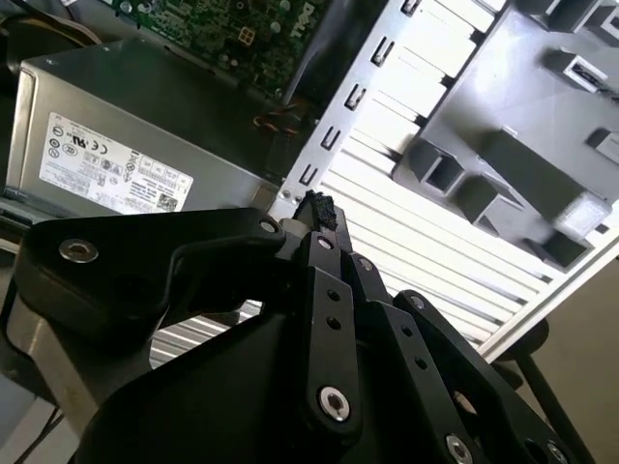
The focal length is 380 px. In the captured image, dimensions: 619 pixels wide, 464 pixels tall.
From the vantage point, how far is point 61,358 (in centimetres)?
6.3

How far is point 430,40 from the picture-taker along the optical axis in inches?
12.41

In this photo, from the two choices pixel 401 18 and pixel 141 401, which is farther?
pixel 401 18

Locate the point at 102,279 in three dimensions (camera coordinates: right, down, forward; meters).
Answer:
(-0.036, 0.009, 0.067)

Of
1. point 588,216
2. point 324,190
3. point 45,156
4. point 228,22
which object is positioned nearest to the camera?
point 45,156

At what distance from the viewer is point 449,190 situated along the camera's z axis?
1.111 feet

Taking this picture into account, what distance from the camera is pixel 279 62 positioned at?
313mm

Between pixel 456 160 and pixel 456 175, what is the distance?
0.018 meters

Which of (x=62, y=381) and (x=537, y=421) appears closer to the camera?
(x=62, y=381)

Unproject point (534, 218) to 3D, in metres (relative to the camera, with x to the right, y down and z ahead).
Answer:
(0.235, -0.013, 0.396)

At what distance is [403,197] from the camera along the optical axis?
0.391m

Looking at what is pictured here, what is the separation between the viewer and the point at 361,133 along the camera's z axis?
357mm

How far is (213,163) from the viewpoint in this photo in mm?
208

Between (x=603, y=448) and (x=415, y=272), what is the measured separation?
100.00 inches

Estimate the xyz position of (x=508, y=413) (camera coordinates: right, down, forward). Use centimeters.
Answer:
(4.3, 4.0, 8.2)

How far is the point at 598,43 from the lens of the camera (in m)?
0.307

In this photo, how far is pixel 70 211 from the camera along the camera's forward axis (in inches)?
8.86

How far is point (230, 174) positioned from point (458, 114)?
23.4cm

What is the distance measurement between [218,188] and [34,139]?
0.099m

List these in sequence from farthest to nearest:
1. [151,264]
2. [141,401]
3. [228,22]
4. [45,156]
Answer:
1. [228,22]
2. [45,156]
3. [151,264]
4. [141,401]

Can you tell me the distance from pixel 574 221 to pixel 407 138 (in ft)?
0.536

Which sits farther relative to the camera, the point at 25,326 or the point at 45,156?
the point at 45,156

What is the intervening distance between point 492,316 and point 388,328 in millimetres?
452
